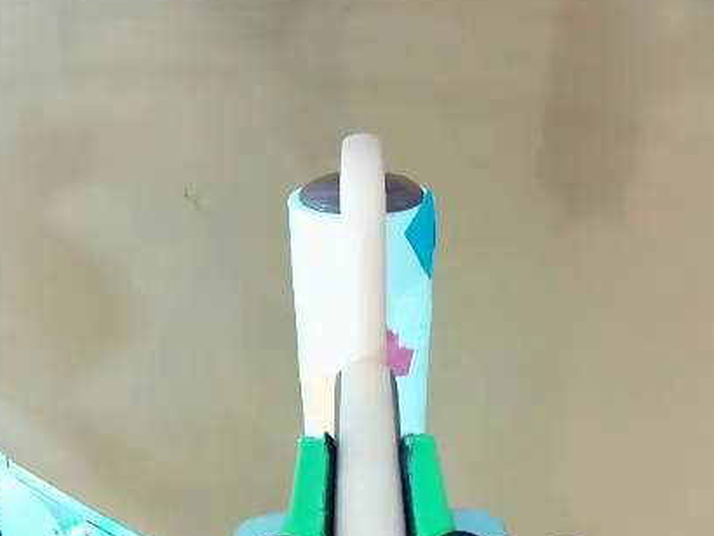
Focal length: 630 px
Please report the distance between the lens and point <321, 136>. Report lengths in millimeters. 387
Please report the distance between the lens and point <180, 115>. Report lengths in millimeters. 432
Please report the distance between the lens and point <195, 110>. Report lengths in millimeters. 425
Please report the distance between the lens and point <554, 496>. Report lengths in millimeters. 368
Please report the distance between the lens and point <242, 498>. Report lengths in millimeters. 485
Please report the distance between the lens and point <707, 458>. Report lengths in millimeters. 303
